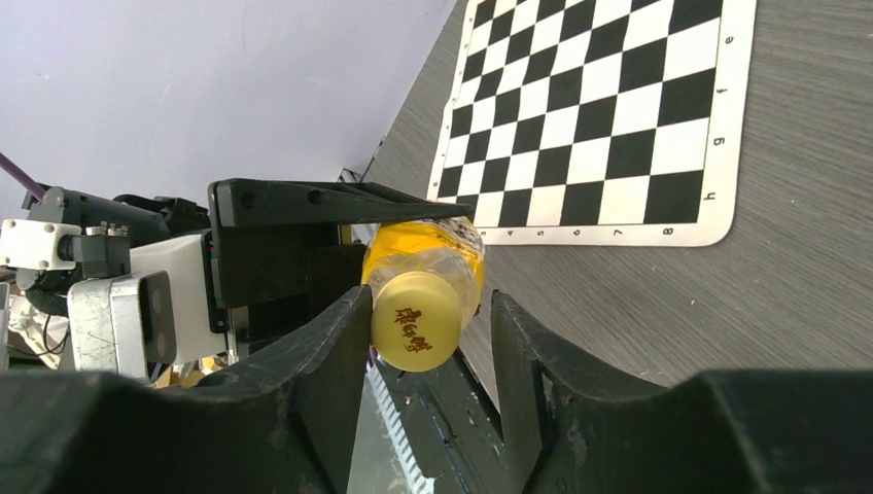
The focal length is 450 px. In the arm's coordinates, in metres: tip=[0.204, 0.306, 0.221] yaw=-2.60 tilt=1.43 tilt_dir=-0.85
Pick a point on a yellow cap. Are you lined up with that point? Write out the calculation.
Yellow cap: pixel (416, 308)
Going straight down, the gripper lands at: (454, 305)
Offset right in the image ≈ 0.002 m
Offset up in the image ≈ -0.006 m
Image right, in the arm's axes = (cos(yaw), sin(yaw)) = (cos(-2.60), sin(-2.60)) = (-0.857, -0.516)
Image up, in the arm's axes = (-sin(yaw), cos(yaw)) = (0.516, -0.857)
Move = offset right * image right + offset up * image up = 0.002 * (-0.857, -0.516) + (-0.006) * (0.516, -0.857) = (-0.005, 0.004) m
Goal = tip + move = (0.204, 0.306) + (-0.005, 0.004) = (0.199, 0.310) m
Distance to move = sqrt((-0.005)^2 + 0.004^2) = 0.006 m
Lined up (within 0.02 m)? 0.006 < 0.02, so yes
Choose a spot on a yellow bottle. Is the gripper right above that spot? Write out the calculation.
Yellow bottle: pixel (425, 254)
Going straight down, the gripper lands at: (454, 305)
Offset right in the image ≈ -0.021 m
Offset up in the image ≈ 0.028 m
Image right, in the arm's axes = (cos(yaw), sin(yaw)) = (cos(-2.60), sin(-2.60)) = (-0.857, -0.516)
Image up, in the arm's axes = (-sin(yaw), cos(yaw)) = (0.516, -0.857)
Move = offset right * image right + offset up * image up = -0.021 * (-0.857, -0.516) + 0.028 * (0.516, -0.857) = (0.032, -0.013) m
Goal = tip + move = (0.204, 0.306) + (0.032, -0.013) = (0.236, 0.293) m
Distance to move = sqrt(0.032^2 + (-0.013)^2) = 0.035 m
Lined up (within 0.02 m)? 0.035 >= 0.02, so no
